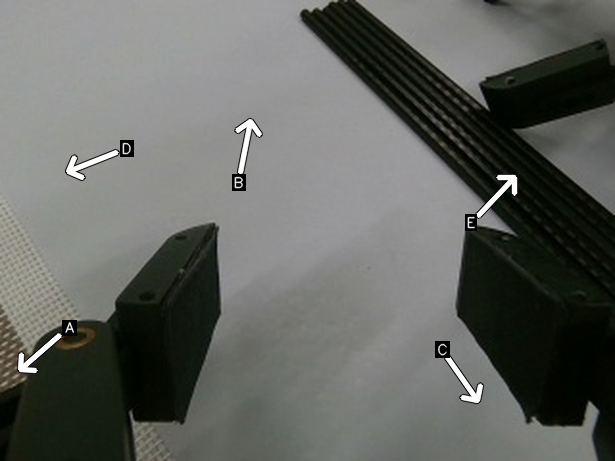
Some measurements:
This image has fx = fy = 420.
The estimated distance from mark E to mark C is 8 cm.
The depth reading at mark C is 12 cm.
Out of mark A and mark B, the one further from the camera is mark B.
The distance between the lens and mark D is 14 cm.
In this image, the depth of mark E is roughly 15 cm.
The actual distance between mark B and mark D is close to 6 cm.
